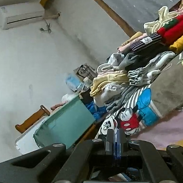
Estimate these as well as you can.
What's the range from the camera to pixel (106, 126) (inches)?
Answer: It's 33.0 inches away.
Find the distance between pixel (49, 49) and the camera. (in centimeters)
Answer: That's 250.5 centimeters.
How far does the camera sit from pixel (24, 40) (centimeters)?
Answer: It's 231.1 centimeters away.
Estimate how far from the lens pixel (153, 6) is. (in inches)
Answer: The camera is 81.6 inches from pixel (153, 6).
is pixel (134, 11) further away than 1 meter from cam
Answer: yes
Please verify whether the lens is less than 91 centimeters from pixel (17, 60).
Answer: no
